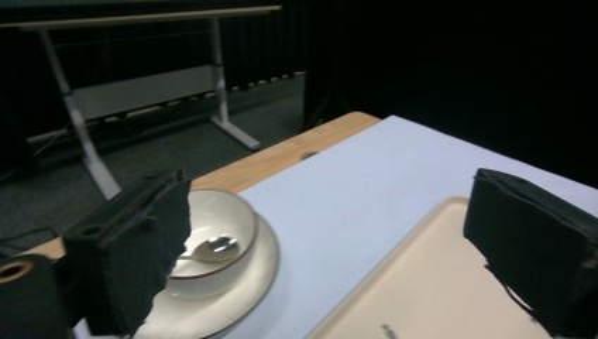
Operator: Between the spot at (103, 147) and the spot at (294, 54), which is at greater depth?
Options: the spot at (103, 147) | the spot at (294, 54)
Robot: the spot at (294, 54)
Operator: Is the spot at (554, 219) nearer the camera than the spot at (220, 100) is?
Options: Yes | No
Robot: Yes
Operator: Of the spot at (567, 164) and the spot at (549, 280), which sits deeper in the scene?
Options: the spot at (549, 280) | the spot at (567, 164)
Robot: the spot at (567, 164)
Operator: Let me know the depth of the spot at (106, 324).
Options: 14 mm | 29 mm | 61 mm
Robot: 61 mm
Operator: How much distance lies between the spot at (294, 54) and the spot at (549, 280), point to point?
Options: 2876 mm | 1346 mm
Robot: 2876 mm
